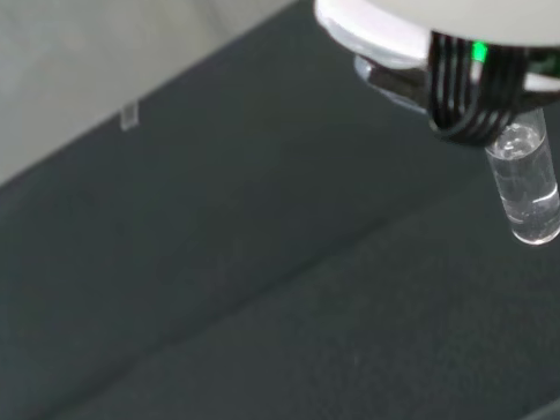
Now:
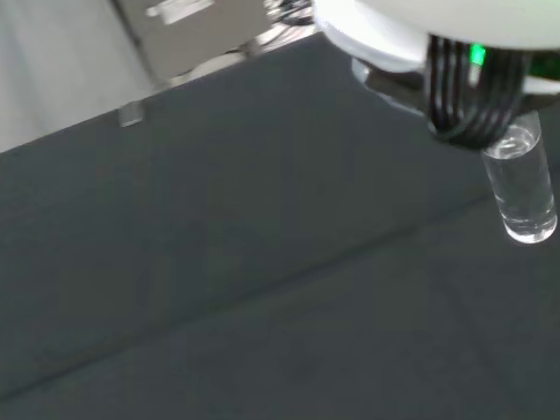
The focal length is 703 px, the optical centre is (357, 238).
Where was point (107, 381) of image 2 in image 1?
[420, 235]
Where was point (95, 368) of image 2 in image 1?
[402, 224]
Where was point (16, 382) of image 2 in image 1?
[319, 249]
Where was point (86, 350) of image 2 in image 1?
[386, 208]
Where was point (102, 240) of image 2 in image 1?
[370, 100]
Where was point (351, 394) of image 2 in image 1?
out of view
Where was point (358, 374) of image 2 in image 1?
out of view
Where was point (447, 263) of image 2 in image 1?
out of view
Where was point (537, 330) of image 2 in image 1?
out of view
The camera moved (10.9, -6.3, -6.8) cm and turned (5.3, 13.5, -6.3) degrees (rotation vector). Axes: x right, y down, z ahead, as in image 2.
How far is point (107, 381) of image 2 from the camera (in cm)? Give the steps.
In image 1: (420, 235)
Lens distortion: small
With the camera's turn undone = (420, 235) rotated by (-5.3, -13.5, 6.3) degrees = (250, 298)
Shift in x = 250 - 107 = 143 px
Pixels from centre = 250 - 357 = -107 px
Depth = (focal length * move right - pixels from centre * move ahead) / shift = (703 * 10.9 - (-107) * (-6.8)) / 143 = (7662.7 - 727.6) / 143 = 6935.1 / 143 = 48.5 cm
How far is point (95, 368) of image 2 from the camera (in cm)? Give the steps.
In image 1: (402, 224)
Lens distortion: small
With the camera's turn undone = (402, 224) rotated by (-5.3, -13.5, 6.3) degrees = (233, 285)
Shift in x = 233 - 95 = 138 px
Pixels from centre = 233 - 357 = -124 px
Depth = (focal length * move right - pixels from centre * move ahead) / shift = (703 * 10.9 - (-124) * (-6.8)) / 138 = (7662.7 - 843.2) / 138 = 6819.5 / 138 = 49.4 cm
